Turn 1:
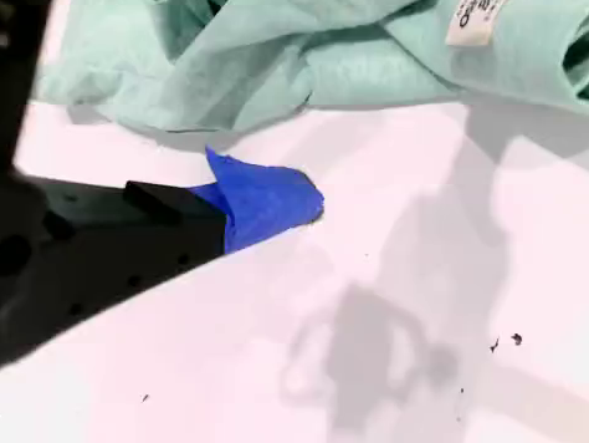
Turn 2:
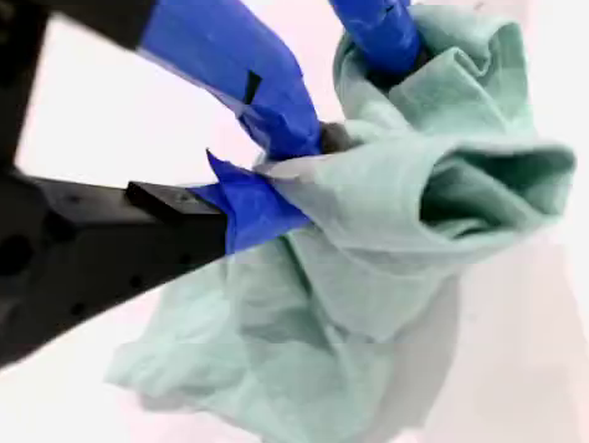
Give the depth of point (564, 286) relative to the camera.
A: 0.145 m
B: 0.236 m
A
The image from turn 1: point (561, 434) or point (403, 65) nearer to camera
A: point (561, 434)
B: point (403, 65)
A
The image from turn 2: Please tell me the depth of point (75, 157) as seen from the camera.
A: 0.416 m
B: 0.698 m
A
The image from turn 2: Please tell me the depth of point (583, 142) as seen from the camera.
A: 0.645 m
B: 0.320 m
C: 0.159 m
C
